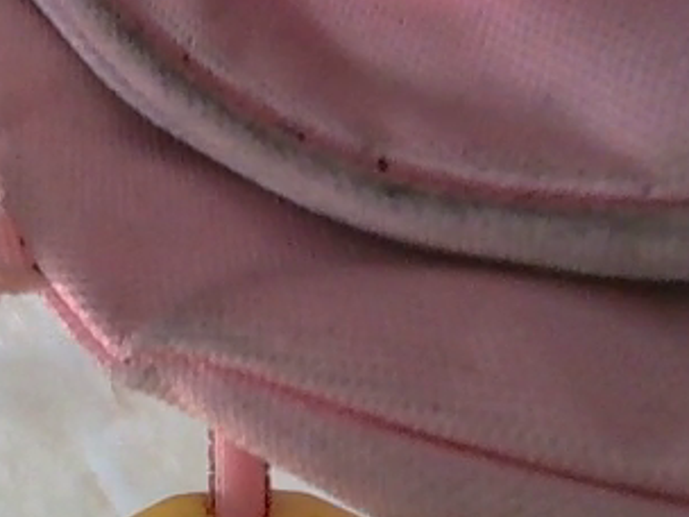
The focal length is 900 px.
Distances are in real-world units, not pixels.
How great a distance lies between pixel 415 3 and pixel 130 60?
28 millimetres

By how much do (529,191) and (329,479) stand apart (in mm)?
31

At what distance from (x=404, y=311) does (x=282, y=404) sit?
0.54 inches

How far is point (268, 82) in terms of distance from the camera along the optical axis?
8.6cm

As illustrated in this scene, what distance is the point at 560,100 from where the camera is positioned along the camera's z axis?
0.081 metres

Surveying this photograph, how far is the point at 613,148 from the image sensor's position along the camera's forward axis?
0.080 metres

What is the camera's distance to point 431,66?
8.4cm

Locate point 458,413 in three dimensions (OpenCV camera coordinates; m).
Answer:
(0.009, 0.012, 0.073)

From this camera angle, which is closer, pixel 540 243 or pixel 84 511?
pixel 540 243

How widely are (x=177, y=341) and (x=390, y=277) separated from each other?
2.0 cm

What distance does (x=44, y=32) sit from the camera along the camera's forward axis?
88 millimetres

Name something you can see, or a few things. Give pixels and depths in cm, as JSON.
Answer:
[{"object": "thin pink strip", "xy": [239, 479], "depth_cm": 8.4}]

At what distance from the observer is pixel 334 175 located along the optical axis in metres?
0.085

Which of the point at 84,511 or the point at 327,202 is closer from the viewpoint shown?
the point at 327,202

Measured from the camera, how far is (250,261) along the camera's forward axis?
8.3cm

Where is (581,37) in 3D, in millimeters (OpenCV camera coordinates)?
(20, -19, 79)

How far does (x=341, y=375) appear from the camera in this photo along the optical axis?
0.245 ft
